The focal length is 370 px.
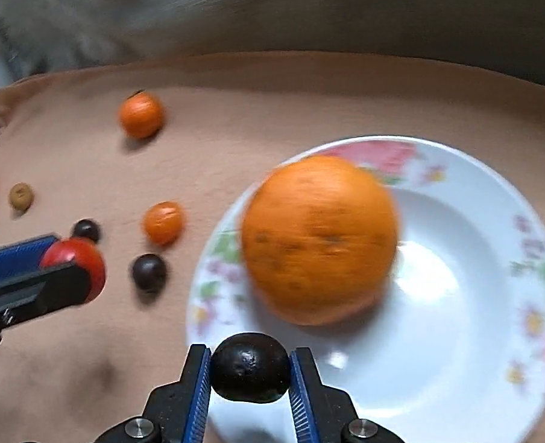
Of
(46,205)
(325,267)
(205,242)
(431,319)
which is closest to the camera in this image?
(325,267)

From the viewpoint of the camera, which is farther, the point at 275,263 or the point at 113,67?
the point at 113,67

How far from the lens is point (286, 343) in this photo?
0.178m

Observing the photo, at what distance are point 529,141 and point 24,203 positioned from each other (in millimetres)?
405

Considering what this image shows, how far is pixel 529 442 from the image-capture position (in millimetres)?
124

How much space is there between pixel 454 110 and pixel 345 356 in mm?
166

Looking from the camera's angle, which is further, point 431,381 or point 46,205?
point 46,205

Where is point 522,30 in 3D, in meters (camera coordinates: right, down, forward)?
(0.138, -0.110, 0.151)

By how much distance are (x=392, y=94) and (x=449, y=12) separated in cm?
7.3

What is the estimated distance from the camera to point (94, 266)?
0.146m

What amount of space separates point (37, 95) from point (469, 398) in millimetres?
494

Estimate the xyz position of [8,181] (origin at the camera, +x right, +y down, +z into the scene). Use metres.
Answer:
(-0.283, -0.052, 0.328)

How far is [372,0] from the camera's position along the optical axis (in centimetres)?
17.5

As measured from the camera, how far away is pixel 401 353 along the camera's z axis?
162mm

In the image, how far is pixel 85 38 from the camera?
29.9 cm

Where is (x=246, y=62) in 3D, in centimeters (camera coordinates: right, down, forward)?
(-1.8, -12.3, 26.8)

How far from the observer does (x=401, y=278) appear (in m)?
0.177

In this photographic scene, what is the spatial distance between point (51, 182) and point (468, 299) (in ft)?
1.106

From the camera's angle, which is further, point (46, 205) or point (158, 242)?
point (46, 205)

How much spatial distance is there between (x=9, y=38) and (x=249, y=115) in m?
0.341

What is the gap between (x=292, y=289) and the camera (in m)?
0.136

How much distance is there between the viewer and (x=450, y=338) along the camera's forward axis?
0.514ft

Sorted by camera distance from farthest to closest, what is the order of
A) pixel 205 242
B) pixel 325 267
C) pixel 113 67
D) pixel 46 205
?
pixel 113 67 > pixel 46 205 > pixel 205 242 > pixel 325 267
